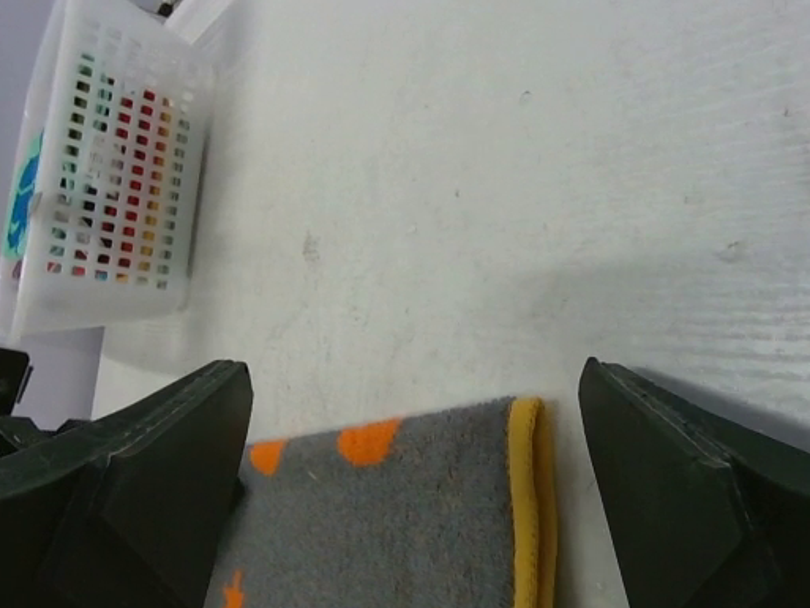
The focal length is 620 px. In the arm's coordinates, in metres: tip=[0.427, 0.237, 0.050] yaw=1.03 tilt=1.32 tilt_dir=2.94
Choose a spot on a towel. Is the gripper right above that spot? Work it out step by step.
Towel: pixel (392, 542)
Going straight down, the gripper lands at: (526, 381)
Error right in the picture ≈ -0.064 m
Error up in the picture ≈ -0.047 m
Picture right, in the arm's axes = (cos(yaw), sin(yaw)) = (cos(1.03), sin(1.03)) = (0.515, 0.857)
Picture up, in the arm's axes = (-sin(yaw), cos(yaw)) = (-0.857, 0.515)
Move = error right × picture right + error up × picture up = -0.064 × (0.515, 0.857) + (-0.047) × (-0.857, 0.515) = (0.007, -0.079) m
New position = tip + move = (0.427, 0.237) + (0.007, -0.079) = (0.434, 0.158) m
Length of the move = √(0.007² + (-0.079)²) = 0.079 m
Lined up (within 0.02 m)? 0.079 ≥ 0.02, so no
